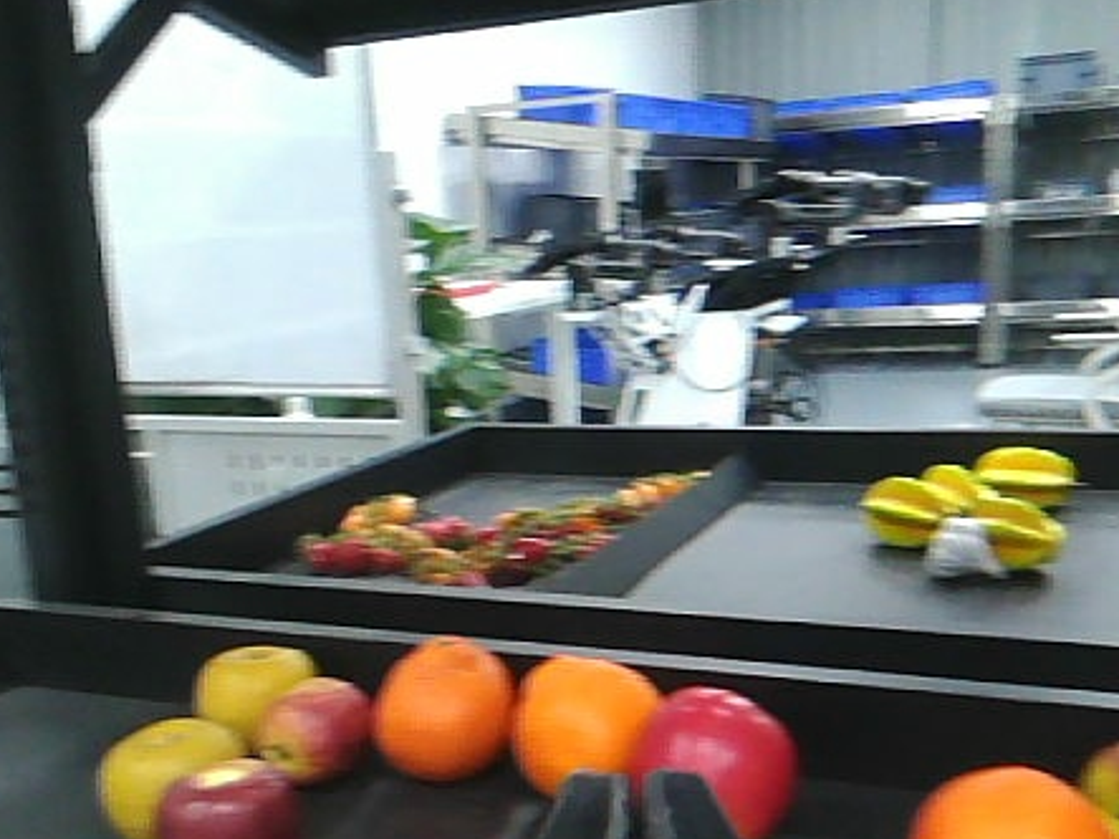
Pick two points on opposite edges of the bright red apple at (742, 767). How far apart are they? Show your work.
True span ≈ 8.9 cm
Edges: (649, 722), (794, 793)
Apparent span = sqrt((794 - 649)^2 + (793 - 722)^2) = 161 px
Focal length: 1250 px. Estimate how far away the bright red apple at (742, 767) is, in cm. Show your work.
Depth = focal length * true span / apparent span = 1250 * 8.9 / 161 = 69.1 cm
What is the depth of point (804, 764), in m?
0.790
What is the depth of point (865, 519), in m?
1.371
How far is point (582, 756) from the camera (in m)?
0.728
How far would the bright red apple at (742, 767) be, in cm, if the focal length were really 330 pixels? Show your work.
Depth = focal length * true span / apparent span = 330 * 8.9 / 161 = 18.2 cm
